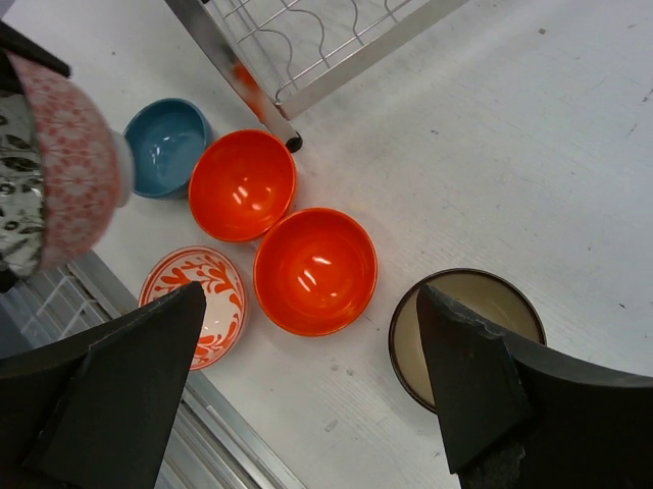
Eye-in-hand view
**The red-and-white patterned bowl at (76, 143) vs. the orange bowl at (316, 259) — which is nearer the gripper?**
the red-and-white patterned bowl

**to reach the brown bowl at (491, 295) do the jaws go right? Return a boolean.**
true

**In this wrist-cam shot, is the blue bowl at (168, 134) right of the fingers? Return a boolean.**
false

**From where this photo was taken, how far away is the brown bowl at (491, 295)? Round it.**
31 cm

